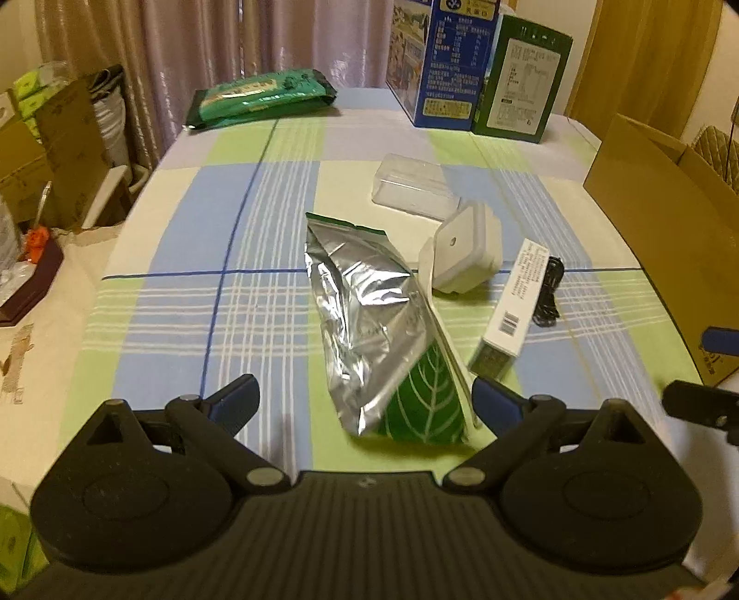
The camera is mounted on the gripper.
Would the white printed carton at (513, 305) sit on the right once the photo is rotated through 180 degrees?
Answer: no
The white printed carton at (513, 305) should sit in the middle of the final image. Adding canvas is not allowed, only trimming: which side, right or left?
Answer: left
